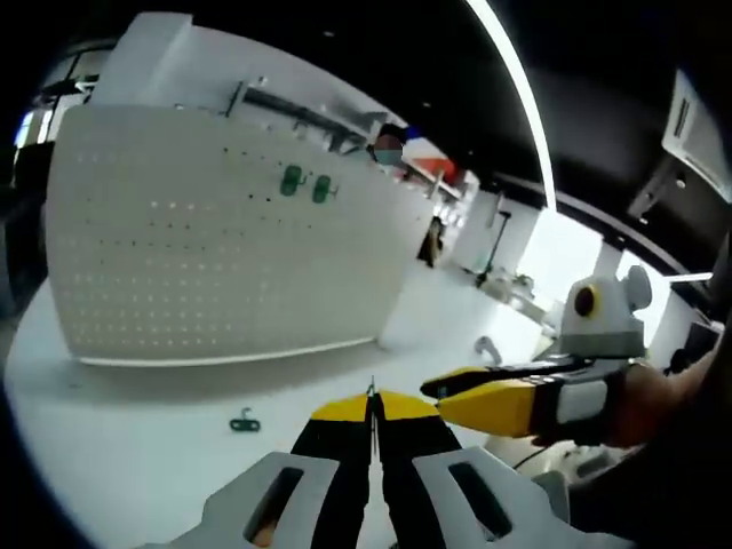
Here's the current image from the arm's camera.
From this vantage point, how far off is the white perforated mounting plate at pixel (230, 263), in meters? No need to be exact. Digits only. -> 0.30
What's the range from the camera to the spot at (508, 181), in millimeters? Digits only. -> 4199
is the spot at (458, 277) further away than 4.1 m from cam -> no
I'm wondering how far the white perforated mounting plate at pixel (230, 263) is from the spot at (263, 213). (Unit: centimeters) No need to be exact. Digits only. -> 8
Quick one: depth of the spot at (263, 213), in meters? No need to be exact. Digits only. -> 0.30
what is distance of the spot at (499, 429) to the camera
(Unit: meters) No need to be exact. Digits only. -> 0.09
